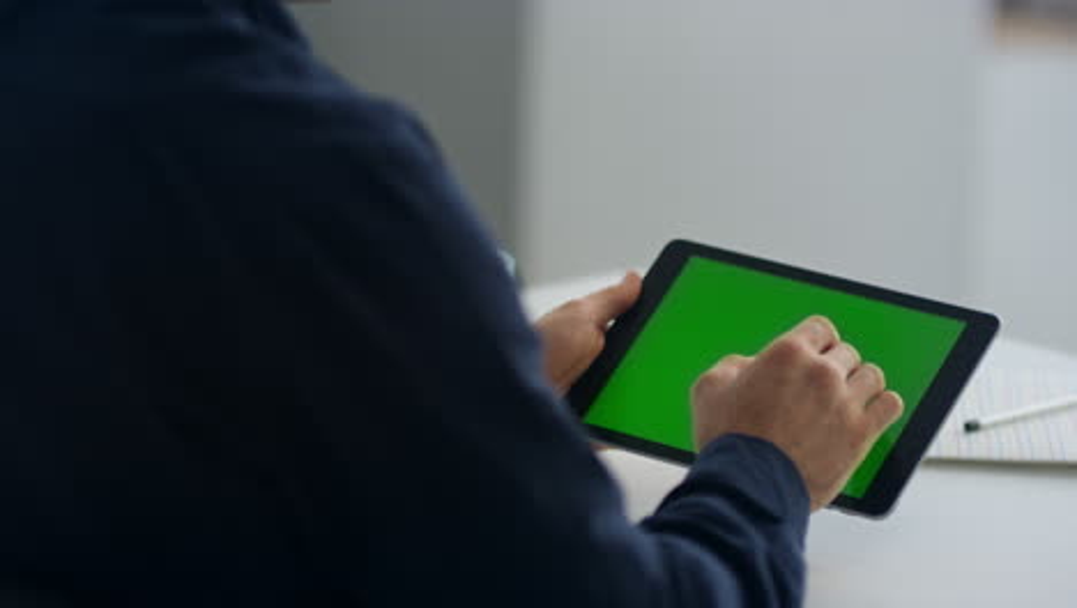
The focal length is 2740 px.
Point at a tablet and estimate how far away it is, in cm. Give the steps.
Position in the image: (744, 323)
Edge pixels: (606, 346), (974, 365)
Size in pixels = sqrt((974 - 606)^2 + (365 - 346)^2) = 368 px
Real size: about 25.8 cm
Distance from the camera = focal length * real size / size in pixels = 2740 * 25.8 / 368 = 192.1 cm
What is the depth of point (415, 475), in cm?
148.2
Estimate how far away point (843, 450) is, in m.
1.72
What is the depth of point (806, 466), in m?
1.70
